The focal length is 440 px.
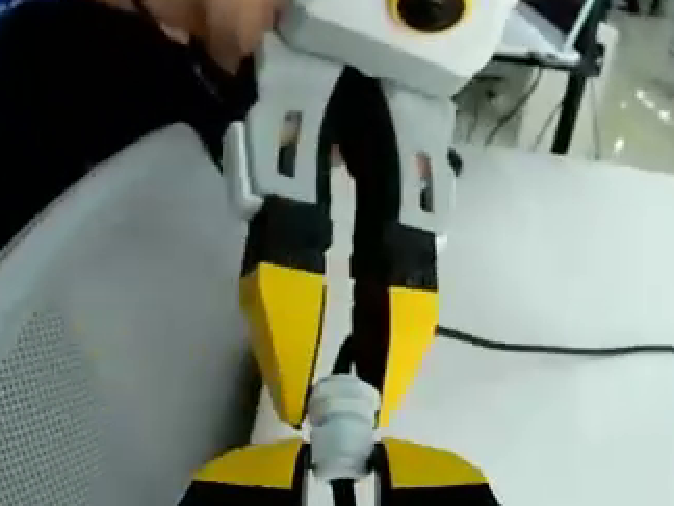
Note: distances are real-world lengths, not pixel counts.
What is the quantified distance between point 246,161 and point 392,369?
0.081 metres

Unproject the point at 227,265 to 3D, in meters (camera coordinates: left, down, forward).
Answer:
(0.083, 0.010, 0.329)

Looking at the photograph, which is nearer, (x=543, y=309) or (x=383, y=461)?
(x=383, y=461)

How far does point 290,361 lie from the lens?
0.410 ft

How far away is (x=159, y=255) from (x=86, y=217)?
5.9 cm

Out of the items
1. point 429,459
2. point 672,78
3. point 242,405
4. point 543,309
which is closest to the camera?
point 429,459

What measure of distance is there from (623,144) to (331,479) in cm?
292.0

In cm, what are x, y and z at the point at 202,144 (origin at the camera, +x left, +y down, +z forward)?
(10.1, -8.1, 31.2)

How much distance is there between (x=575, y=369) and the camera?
315 millimetres

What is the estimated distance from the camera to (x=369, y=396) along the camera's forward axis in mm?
123

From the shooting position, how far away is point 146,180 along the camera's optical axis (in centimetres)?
26.7

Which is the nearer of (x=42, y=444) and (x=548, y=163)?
(x=42, y=444)

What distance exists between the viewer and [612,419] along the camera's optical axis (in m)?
0.278

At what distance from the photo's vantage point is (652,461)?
24.6 cm

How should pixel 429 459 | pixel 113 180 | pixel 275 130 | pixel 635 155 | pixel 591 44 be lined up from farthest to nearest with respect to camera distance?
pixel 635 155 > pixel 591 44 > pixel 113 180 > pixel 275 130 > pixel 429 459

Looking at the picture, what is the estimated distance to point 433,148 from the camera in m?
0.161

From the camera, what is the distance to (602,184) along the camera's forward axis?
526mm

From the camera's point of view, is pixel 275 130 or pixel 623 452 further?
pixel 623 452

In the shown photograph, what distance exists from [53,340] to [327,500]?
0.612 ft

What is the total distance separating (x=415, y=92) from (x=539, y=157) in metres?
0.490

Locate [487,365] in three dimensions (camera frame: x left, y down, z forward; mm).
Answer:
(-117, 88, 321)

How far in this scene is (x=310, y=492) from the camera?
9.74 inches
